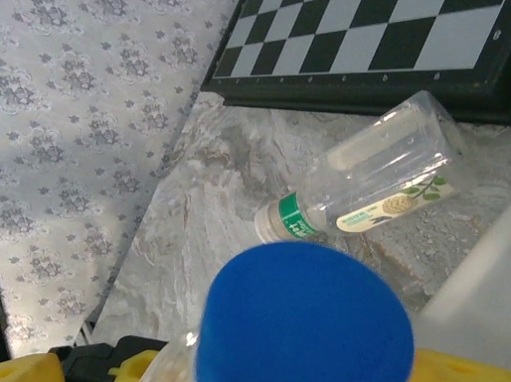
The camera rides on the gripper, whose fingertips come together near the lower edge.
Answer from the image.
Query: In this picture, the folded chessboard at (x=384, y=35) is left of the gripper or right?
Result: The folded chessboard at (x=384, y=35)? right.
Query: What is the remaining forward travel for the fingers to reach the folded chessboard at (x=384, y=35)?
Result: 26.0 cm more.
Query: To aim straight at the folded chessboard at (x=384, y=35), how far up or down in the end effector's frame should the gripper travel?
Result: About 7.7 cm up.
